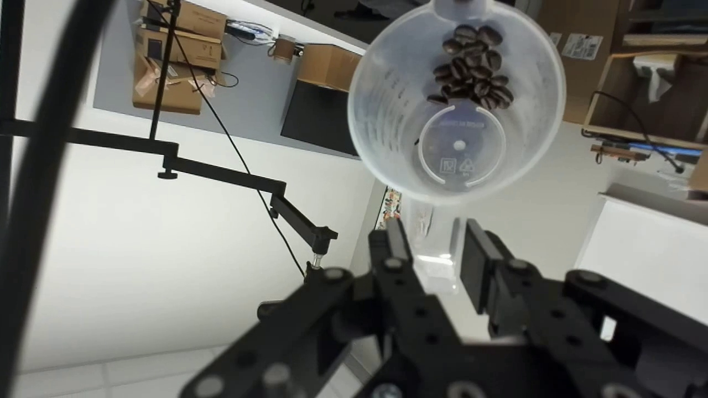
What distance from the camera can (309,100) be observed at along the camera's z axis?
2.110m

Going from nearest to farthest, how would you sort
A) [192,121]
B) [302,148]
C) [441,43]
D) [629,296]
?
[629,296] → [441,43] → [192,121] → [302,148]

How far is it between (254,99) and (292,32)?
0.493m

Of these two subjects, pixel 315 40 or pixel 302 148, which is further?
pixel 302 148

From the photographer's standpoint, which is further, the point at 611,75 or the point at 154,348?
the point at 154,348

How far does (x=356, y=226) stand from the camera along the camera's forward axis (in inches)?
113.10

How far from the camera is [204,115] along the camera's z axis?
1.907m

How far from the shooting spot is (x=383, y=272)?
0.124m

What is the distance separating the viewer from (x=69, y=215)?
72.28 inches

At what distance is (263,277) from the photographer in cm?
258.9

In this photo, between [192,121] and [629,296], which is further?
[192,121]

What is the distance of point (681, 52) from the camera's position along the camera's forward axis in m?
1.367

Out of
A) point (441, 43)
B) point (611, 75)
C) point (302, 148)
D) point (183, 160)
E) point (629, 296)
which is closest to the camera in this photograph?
point (629, 296)

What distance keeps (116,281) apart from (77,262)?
0.215m

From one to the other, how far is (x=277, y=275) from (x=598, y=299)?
2.641 m

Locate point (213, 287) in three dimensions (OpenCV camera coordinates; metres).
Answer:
(-0.833, 0.527, 2.413)

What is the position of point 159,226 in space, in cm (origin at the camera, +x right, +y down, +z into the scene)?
(-100.1, 14.0, 208.7)

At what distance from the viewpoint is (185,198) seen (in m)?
2.110

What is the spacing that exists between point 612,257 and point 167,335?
2417 mm

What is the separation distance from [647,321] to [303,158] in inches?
91.39

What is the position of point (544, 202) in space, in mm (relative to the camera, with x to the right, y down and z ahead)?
(1061, 16, 2259)

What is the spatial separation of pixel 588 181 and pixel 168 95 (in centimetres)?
203.3

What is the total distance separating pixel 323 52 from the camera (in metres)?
1.769
